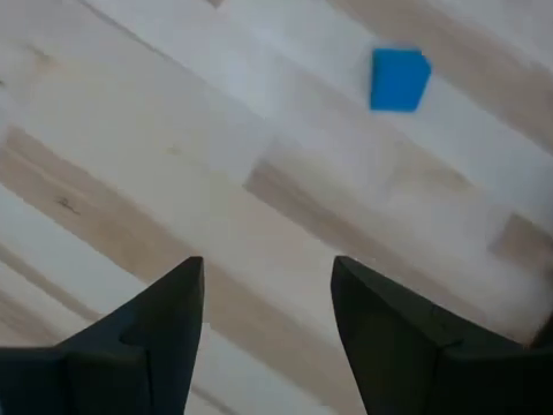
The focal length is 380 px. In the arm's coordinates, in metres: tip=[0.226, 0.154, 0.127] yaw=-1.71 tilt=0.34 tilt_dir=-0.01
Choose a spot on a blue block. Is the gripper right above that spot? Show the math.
Blue block: pixel (401, 67)
Spot straight below the gripper: (258, 233)
Gap right in the picture ~ 0.093 m
Gap up in the picture ~ 0.109 m
Picture right, in the arm's axes = (cos(yaw), sin(yaw)) = (cos(-1.71), sin(-1.71)) = (-0.139, -0.990)
Picture up, in the arm's axes = (-sin(yaw), cos(yaw)) = (0.990, -0.139)
Move = gap right * picture right + gap up * picture up = 0.093 * (-0.139, -0.990) + 0.109 * (0.990, -0.139) = (0.095, -0.107) m
New position = tip + move = (0.226, 0.154) + (0.095, -0.107) = (0.321, 0.047) m
Distance to move = sqrt(0.095**2 + (-0.107)**2) = 0.143 m
Lined up (within 0.02 m)? 0.143 >= 0.02, so no
